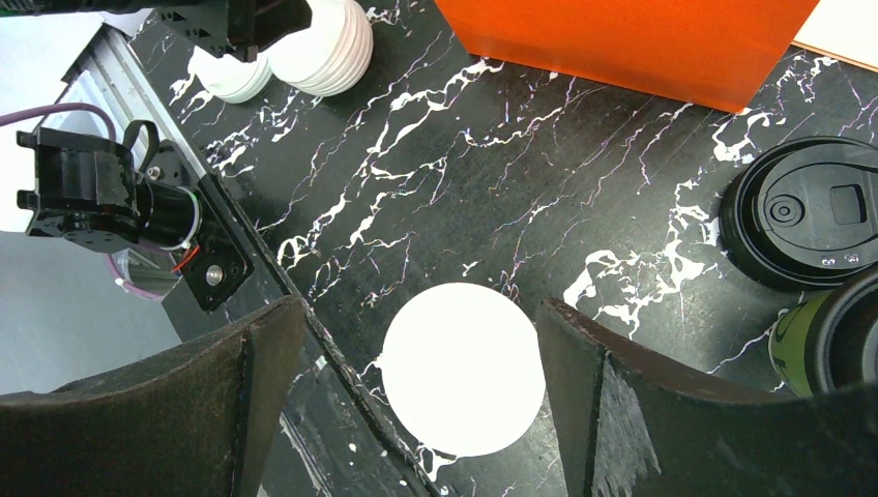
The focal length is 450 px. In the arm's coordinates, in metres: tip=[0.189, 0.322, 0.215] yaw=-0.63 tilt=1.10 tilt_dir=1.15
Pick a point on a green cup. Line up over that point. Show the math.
Green cup: at (824, 335)
Spot straight below the gripper: (487, 316)
Gap right in the picture ≈ 0.140 m
Gap up in the picture ≈ -0.012 m
Picture right, in the arm's axes = (cos(yaw), sin(yaw)) = (cos(-0.63), sin(-0.63)) = (0.808, -0.589)
Picture up, in the arm's axes = (-sin(yaw), cos(yaw)) = (0.589, 0.808)
Move = gap right · picture right + gap up · picture up = 0.140 · (0.808, -0.589) + (-0.012) · (0.589, 0.808) = (0.106, -0.092) m
Goal = tip + move = (0.189, 0.322) + (0.106, -0.092) = (0.295, 0.230) m
Length of the move = √(0.106² + (-0.092)²) = 0.140 m
Lined up already (within 0.02 m)? 0.140 ≥ 0.02, so no
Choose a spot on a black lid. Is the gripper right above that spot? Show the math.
Black lid: at (796, 206)
Spot straight below the gripper: (487, 316)
Gap right in the picture ≈ 0.161 m
Gap up in the picture ≈ 0.059 m
Picture right, in the arm's axes = (cos(yaw), sin(yaw)) = (cos(-0.63), sin(-0.63)) = (0.808, -0.589)
Picture up, in the arm's axes = (-sin(yaw), cos(yaw)) = (0.589, 0.808)
Move = gap right · picture right + gap up · picture up = 0.161 · (0.808, -0.589) + 0.059 · (0.589, 0.808) = (0.165, -0.047) m
Goal = tip + move = (0.189, 0.322) + (0.165, -0.047) = (0.354, 0.275) m
Length of the move = √(0.165² + (-0.047)²) = 0.172 m
Lined up (within 0.02 m)? 0.172 ≥ 0.02, so no
